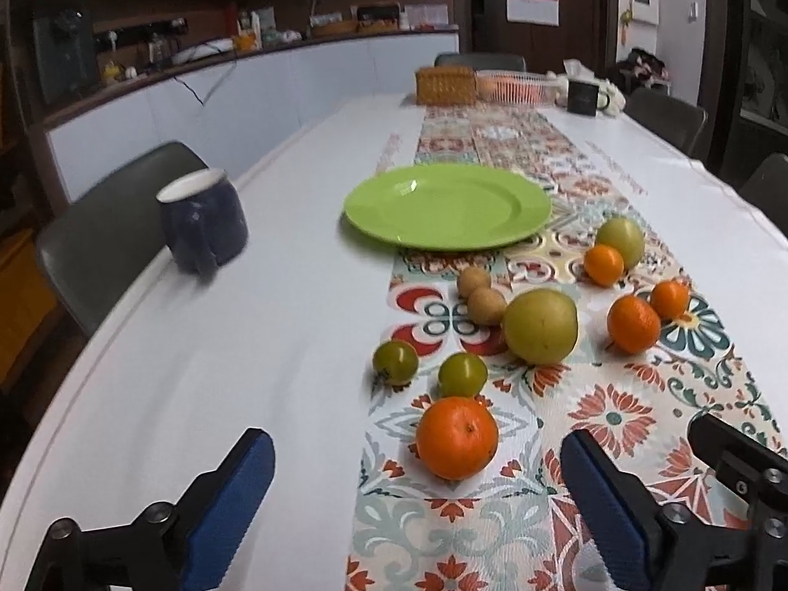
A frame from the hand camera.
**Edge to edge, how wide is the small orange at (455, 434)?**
Roughly 40 mm.

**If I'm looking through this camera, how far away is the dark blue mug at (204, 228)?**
Roughly 329 mm.

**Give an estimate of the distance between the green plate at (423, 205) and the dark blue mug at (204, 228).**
Roughly 236 mm.

